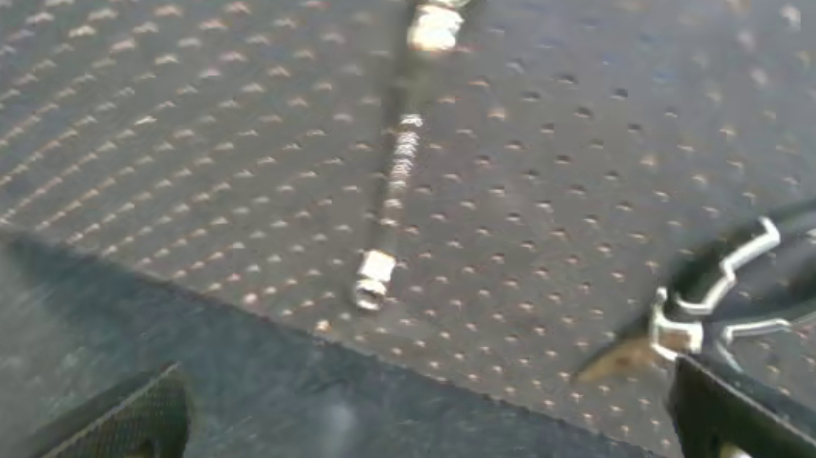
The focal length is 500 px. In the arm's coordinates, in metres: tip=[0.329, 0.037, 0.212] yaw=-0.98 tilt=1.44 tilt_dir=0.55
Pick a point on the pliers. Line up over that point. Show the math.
Pliers: at (810, 296)
Where the gripper would land: below the picture
Error right in the picture ≈ 0.196 m
Error up in the picture ≈ 0.122 m
Picture right, in the arm's axes = (cos(yaw), sin(yaw)) = (cos(-0.98), sin(-0.98)) = (0.557, -0.830)
Picture up, in the arm's axes = (-sin(yaw), cos(yaw)) = (0.830, 0.557)
Move = error right × picture right + error up × picture up = 0.196 × (0.557, -0.830) + 0.122 × (0.830, 0.557) = (0.210, -0.095) m
Target = tip + move = (0.329, 0.037) + (0.210, -0.095) = (0.539, -0.058) m
Distance to move = √(0.210² + (-0.095)²) = 0.230 m
Already lined up (within 0.02 m)? 0.230 ≥ 0.02, so no
